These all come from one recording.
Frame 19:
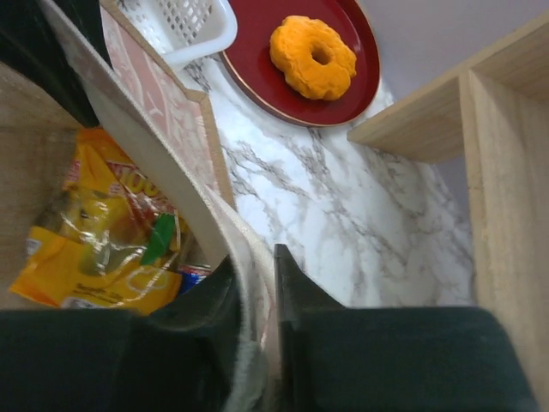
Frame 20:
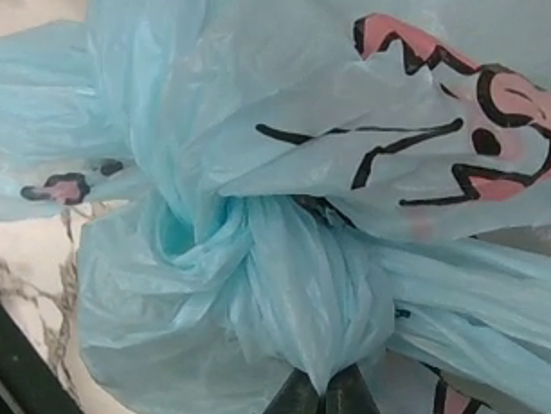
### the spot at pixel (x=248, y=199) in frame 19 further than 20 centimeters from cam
yes

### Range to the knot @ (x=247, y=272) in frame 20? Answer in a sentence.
The camera sees the knot @ (x=247, y=272) in frame 20 at a depth of 12.7 centimeters.

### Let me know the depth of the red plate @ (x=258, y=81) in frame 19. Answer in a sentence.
The distance from the camera to the red plate @ (x=258, y=81) in frame 19 is 48.7 centimeters.

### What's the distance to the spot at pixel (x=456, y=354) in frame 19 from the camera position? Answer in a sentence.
The spot at pixel (x=456, y=354) in frame 19 is at a depth of 3.1 centimeters.

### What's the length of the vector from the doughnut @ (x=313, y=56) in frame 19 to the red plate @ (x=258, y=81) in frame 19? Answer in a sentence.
The actual distance between the doughnut @ (x=313, y=56) in frame 19 and the red plate @ (x=258, y=81) in frame 19 is close to 10.2 centimeters.

